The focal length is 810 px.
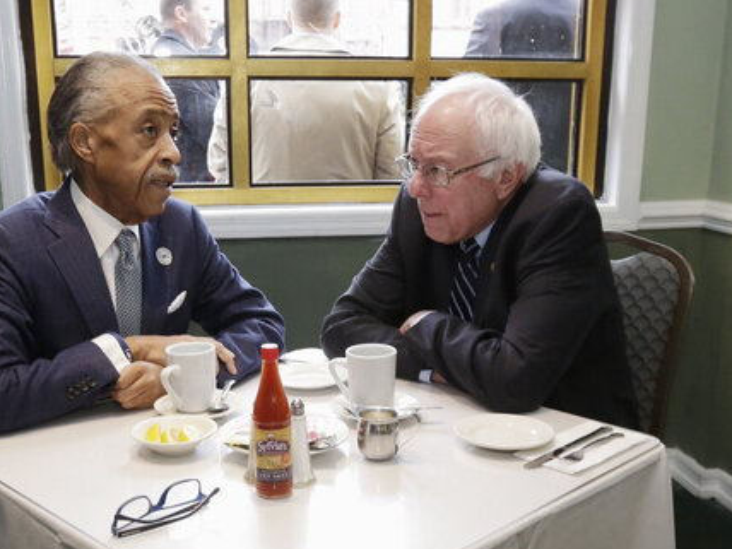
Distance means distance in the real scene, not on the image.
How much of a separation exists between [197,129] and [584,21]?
134cm

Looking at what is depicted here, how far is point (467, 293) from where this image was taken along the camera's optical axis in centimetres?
188

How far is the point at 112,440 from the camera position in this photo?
1342 millimetres

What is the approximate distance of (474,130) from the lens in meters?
1.74

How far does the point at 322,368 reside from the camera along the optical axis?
1.68m

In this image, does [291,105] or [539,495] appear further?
[291,105]

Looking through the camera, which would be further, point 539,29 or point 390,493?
point 539,29

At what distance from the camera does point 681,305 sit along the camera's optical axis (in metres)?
1.86

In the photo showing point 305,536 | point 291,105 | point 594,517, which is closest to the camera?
point 305,536

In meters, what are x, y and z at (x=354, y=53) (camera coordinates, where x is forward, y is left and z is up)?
(2.66, 0.04, 0.72)

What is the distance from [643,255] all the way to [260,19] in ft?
4.62

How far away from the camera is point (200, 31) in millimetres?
2545

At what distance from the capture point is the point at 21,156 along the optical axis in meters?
2.38

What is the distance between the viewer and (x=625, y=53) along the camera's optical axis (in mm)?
2724

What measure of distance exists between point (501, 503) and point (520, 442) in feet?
0.62

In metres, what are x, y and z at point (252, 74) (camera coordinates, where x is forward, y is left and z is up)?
(2.56, 0.36, 0.64)

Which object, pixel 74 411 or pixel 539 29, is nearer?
pixel 74 411

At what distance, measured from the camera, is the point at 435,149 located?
5.77 ft

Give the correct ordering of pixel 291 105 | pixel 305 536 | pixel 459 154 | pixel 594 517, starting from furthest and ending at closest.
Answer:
pixel 291 105
pixel 459 154
pixel 594 517
pixel 305 536

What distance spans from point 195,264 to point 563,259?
831 mm

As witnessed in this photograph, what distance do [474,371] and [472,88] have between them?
0.64 m

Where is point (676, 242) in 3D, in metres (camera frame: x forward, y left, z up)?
(2.85, -1.05, 0.11)

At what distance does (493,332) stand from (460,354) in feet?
0.37
